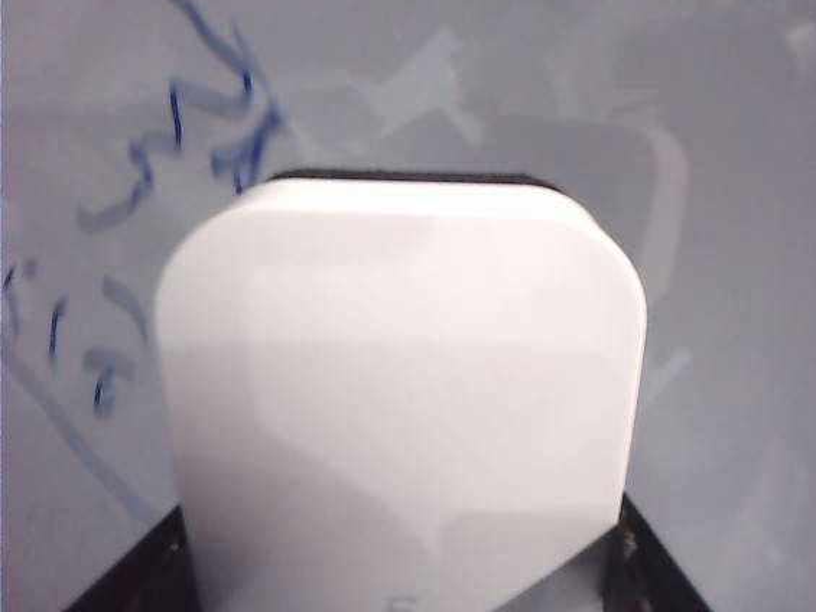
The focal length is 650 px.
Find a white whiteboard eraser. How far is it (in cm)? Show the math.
Location: (403, 396)
Edge pixels: (168, 394), (636, 394)
Size in pixels = 636 - 168 = 468 px
Physical size ≈ 6.0 cm
Distance = focal length * physical size / size in pixels = 650 * 6.0 / 468 = 8.3 cm
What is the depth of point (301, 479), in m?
0.087
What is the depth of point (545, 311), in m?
0.083
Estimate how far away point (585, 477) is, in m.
0.089
